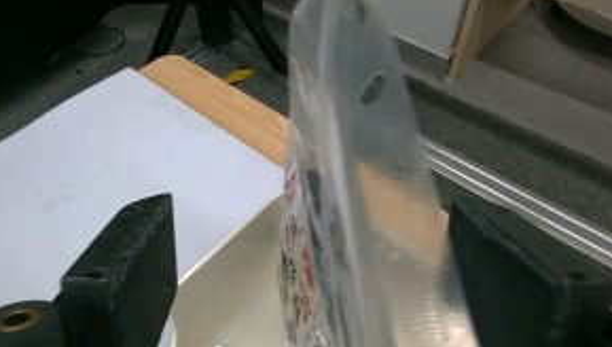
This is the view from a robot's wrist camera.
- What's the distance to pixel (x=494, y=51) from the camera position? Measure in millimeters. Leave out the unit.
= 1566
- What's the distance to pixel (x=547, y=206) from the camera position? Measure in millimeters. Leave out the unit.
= 1161
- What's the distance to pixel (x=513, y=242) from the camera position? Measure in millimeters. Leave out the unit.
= 80
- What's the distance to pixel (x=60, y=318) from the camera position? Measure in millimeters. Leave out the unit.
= 64
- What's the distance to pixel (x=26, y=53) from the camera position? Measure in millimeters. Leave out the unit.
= 1380
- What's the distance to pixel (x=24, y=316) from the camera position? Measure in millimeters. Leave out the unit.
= 64
